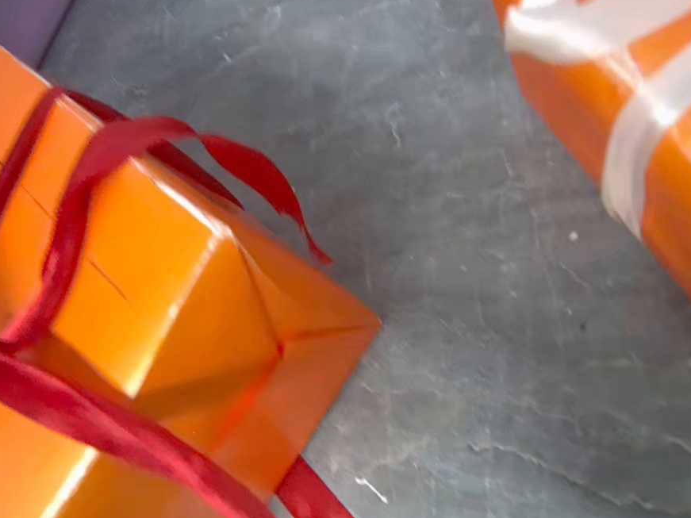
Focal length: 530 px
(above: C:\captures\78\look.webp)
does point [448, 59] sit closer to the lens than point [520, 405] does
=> no
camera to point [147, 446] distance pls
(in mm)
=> ~130 millimetres
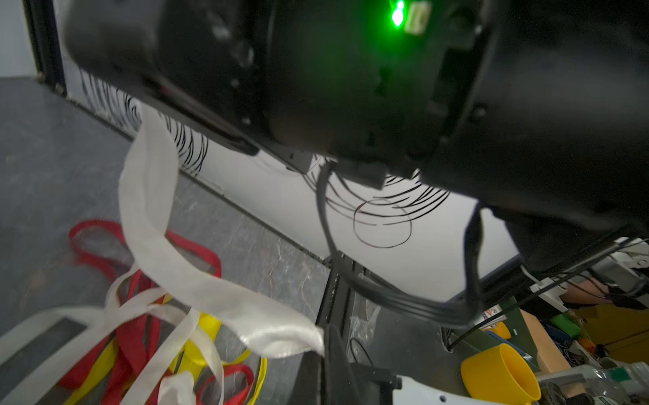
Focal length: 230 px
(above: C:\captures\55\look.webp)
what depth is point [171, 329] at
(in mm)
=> ~287 millimetres
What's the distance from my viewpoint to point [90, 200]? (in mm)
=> ~349 millimetres
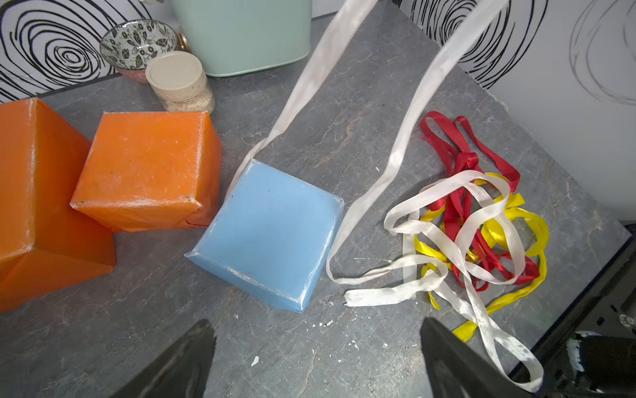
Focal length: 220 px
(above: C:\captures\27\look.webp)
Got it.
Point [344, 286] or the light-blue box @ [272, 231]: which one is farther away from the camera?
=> point [344, 286]
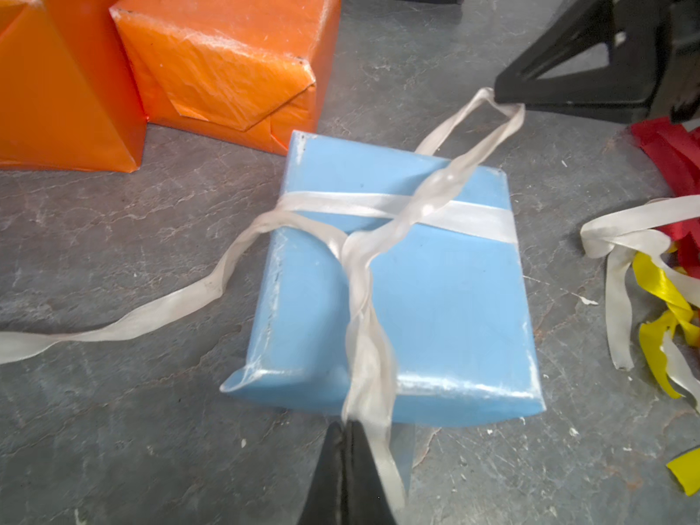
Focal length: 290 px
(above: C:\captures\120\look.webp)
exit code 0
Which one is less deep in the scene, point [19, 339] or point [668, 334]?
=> point [19, 339]
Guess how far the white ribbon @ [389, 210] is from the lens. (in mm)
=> ~155 millimetres
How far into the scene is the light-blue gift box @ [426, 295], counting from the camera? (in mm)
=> ~139 millimetres
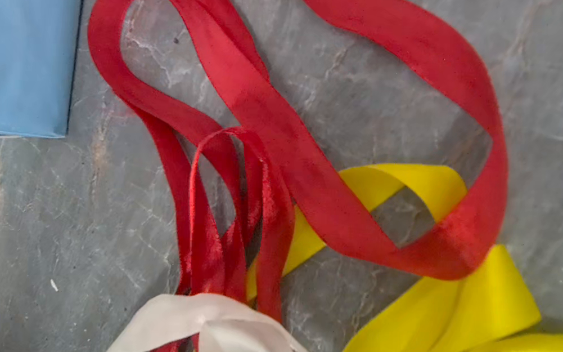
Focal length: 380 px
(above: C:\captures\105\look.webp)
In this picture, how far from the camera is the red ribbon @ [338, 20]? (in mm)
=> ~140 millimetres
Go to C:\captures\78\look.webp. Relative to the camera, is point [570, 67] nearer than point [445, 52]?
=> yes
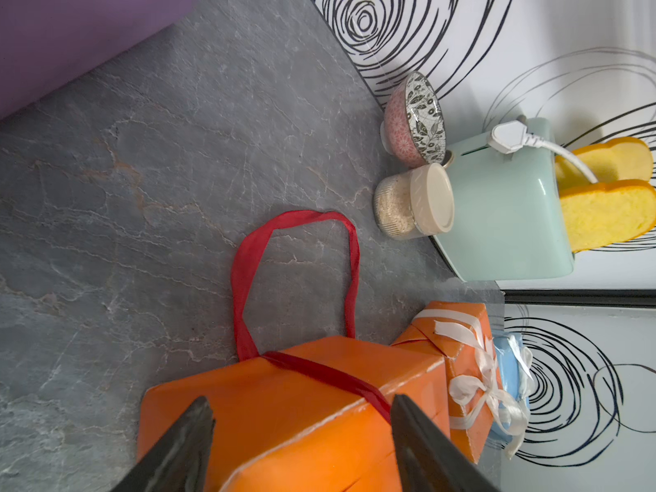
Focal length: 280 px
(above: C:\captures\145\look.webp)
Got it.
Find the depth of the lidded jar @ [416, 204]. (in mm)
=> ~325 millimetres
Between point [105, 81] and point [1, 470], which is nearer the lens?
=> point [1, 470]
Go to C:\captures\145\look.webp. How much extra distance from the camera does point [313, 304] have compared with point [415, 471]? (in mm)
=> ~196 millimetres
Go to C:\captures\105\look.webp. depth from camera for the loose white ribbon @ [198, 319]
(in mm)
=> ~139 millimetres
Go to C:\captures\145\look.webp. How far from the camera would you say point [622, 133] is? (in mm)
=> ~421 millimetres
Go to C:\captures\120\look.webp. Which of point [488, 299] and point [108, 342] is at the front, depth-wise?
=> point [488, 299]
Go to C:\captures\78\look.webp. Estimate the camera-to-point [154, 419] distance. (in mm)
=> ~151 millimetres
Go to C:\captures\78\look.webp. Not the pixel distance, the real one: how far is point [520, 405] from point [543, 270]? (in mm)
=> ~50 millimetres
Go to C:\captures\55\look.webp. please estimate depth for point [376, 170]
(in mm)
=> ~71 millimetres
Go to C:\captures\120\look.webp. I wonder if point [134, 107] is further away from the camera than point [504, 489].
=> yes
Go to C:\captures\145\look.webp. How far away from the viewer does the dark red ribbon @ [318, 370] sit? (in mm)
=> ~172 millimetres
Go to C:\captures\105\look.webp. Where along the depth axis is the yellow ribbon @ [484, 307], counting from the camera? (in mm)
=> ~107 millimetres
